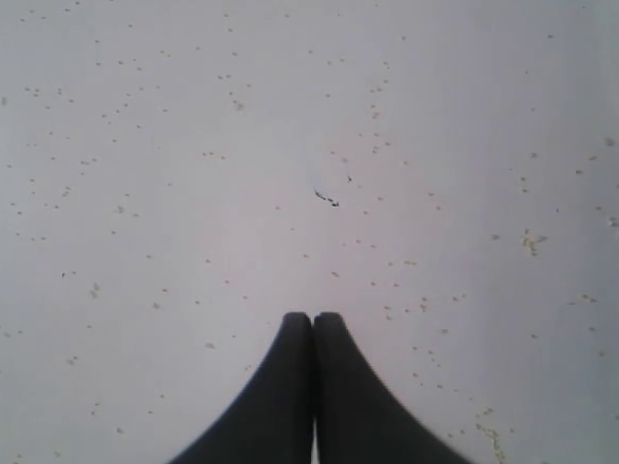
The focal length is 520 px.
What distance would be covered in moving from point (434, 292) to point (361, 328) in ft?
0.140

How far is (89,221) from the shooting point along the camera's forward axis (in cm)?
31.4

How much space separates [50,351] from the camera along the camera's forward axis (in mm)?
315

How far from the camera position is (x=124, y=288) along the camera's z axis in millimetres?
307

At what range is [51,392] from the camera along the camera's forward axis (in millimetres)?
314

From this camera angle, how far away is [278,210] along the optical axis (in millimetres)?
290

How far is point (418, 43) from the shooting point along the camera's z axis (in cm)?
27.7

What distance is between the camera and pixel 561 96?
0.261m

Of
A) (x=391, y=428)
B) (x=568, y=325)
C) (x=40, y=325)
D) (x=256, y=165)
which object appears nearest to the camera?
(x=391, y=428)

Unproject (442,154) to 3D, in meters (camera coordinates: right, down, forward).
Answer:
(0.070, -0.041, 0.272)

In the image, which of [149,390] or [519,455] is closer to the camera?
[519,455]

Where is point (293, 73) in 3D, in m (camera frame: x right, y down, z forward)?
(-0.009, -0.090, 0.292)

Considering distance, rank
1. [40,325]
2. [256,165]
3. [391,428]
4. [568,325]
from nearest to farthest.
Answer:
[391,428] → [568,325] → [256,165] → [40,325]

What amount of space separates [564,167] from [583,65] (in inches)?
2.03

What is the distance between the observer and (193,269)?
29.8 cm

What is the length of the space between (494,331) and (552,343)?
0.087 ft

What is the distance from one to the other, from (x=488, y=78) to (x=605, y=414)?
172mm

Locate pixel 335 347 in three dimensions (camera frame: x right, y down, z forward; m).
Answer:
(0.005, 0.021, 0.098)

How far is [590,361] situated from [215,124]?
0.230m

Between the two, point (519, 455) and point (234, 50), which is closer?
point (519, 455)

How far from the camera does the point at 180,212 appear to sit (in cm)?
30.2

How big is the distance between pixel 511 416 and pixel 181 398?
17.4 cm

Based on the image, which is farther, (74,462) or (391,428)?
(74,462)
